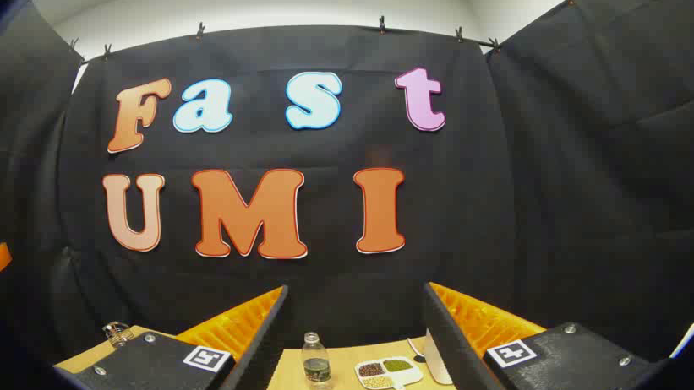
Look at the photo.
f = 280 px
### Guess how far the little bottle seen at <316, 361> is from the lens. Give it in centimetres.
roughly 46.1cm

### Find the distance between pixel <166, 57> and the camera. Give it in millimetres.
roughly 809mm

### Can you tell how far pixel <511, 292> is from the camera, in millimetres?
roughly 843mm

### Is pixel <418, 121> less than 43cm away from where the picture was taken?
nope

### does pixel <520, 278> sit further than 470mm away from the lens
yep

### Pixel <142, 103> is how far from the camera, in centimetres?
roughly 77.2cm

